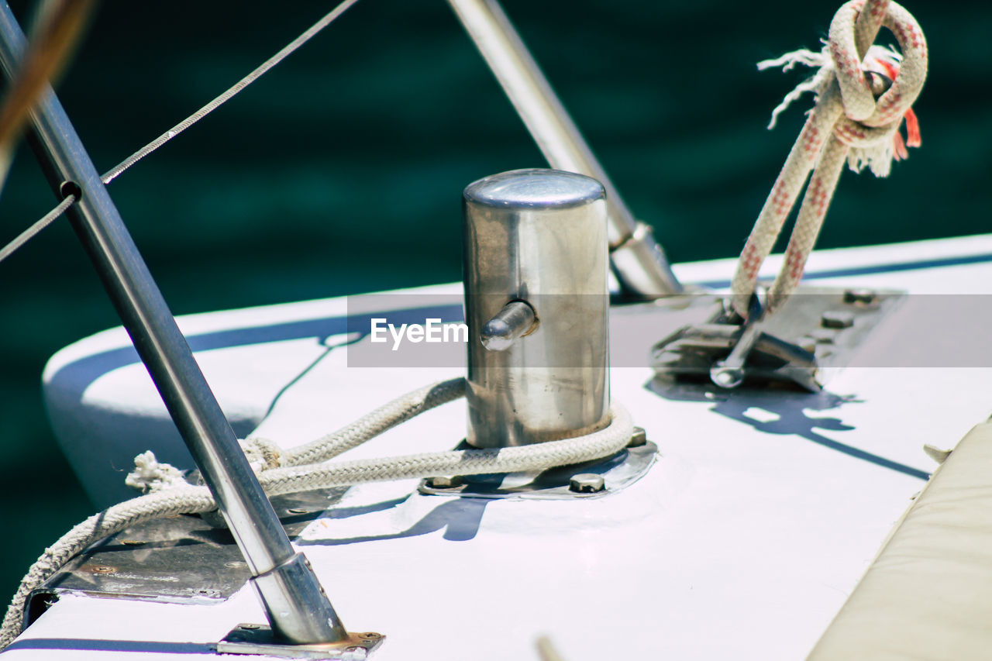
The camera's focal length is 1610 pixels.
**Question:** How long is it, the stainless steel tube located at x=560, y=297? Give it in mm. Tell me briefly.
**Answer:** Around 150 millimetres, longest side.

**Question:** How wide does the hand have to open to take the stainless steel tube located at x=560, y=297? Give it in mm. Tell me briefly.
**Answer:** Roughly 79 millimetres.

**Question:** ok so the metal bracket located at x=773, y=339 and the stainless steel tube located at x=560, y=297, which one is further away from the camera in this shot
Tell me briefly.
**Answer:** I think the metal bracket.

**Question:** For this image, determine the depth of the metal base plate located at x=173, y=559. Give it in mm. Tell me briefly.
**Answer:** 843 millimetres from the camera.

